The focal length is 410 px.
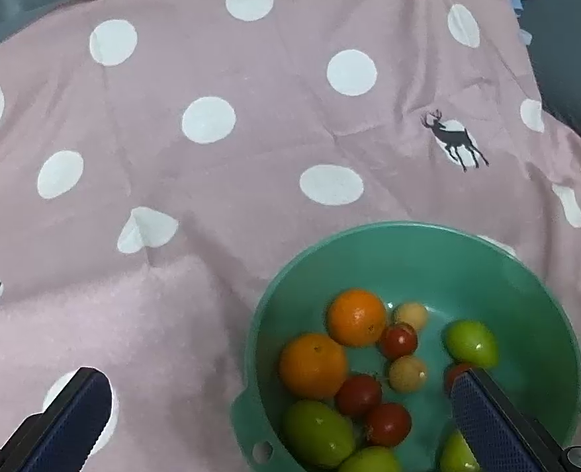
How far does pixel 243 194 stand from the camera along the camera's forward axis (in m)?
0.429

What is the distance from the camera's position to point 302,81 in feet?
1.713

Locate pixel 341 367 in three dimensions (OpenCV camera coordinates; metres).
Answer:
(0.034, 0.086, 0.255)

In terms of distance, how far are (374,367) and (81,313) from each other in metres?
0.235

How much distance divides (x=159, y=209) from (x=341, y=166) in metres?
0.207

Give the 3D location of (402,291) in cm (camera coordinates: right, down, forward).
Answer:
(8.7, 4.3, 30.8)

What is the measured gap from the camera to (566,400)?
0.624ft

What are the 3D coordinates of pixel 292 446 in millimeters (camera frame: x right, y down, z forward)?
(1, 129, 227)

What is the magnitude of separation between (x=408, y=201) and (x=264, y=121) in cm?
20.8

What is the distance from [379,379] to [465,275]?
102 millimetres

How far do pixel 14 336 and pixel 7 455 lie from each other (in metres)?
0.285

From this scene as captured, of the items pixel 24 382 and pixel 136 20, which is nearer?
pixel 24 382

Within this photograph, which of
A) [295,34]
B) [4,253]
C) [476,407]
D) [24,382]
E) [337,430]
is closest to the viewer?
[476,407]

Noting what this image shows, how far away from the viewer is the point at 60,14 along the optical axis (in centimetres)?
44.4

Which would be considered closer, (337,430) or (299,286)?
(337,430)

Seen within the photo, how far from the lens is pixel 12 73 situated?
0.427m

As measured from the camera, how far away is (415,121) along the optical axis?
1.657 ft

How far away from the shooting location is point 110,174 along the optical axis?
446 millimetres

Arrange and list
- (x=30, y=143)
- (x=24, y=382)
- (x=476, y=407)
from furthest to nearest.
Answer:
(x=30, y=143), (x=24, y=382), (x=476, y=407)

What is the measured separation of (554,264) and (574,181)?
0.239 meters

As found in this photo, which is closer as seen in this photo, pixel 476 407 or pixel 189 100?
pixel 476 407

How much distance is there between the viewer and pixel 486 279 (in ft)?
0.909

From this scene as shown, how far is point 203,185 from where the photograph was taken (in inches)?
17.31
